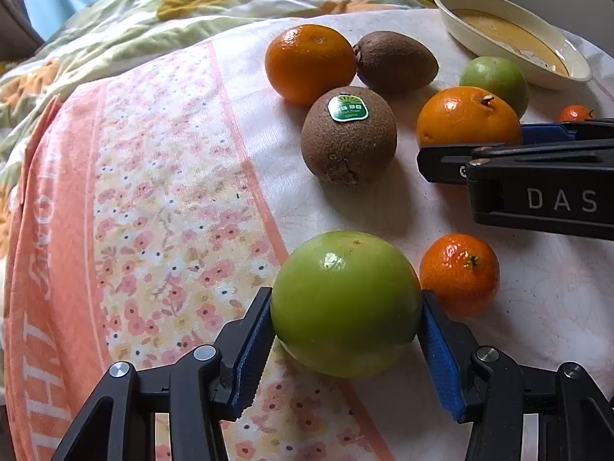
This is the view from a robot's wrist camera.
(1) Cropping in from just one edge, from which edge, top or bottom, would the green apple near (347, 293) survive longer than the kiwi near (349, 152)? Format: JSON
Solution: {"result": "top"}
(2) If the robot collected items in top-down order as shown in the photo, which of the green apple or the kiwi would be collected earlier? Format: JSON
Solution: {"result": "the kiwi"}
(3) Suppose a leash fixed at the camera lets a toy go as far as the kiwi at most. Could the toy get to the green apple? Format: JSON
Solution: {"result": "yes"}
